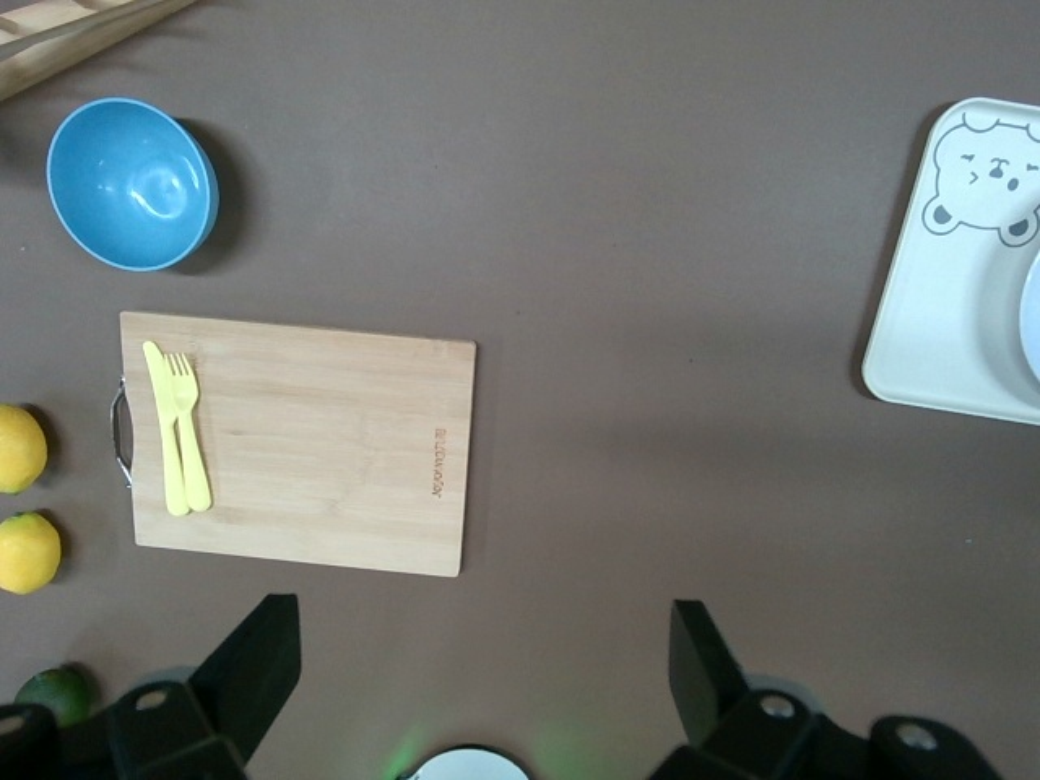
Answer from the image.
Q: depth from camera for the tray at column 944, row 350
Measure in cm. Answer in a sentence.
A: The tray at column 944, row 350 is at a depth of 57.9 cm.
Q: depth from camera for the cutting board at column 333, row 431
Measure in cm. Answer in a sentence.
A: The cutting board at column 333, row 431 is at a depth of 60.0 cm.
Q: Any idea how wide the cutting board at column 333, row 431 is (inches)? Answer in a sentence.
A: The estimated width of the cutting board at column 333, row 431 is 12.8 in.
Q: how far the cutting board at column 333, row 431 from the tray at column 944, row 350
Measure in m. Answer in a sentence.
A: The cutting board at column 333, row 431 and the tray at column 944, row 350 are 0.577 m apart.
